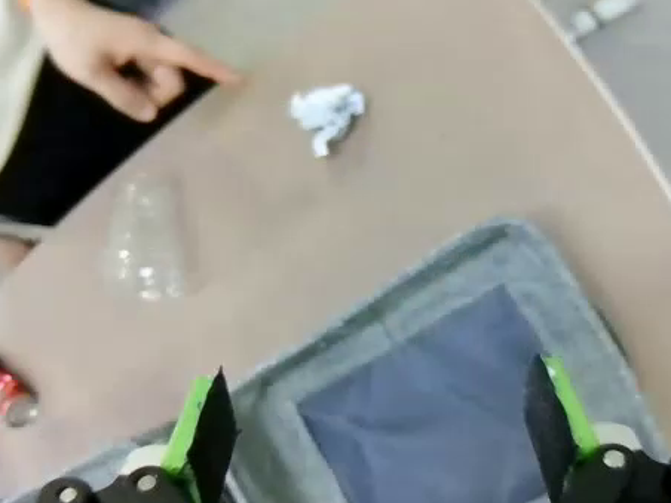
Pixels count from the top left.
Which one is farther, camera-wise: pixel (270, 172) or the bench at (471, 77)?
pixel (270, 172)

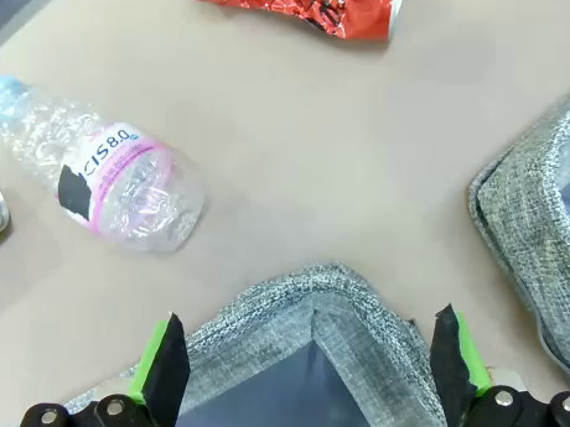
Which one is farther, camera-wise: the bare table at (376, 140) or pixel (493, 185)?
bare table at (376, 140)

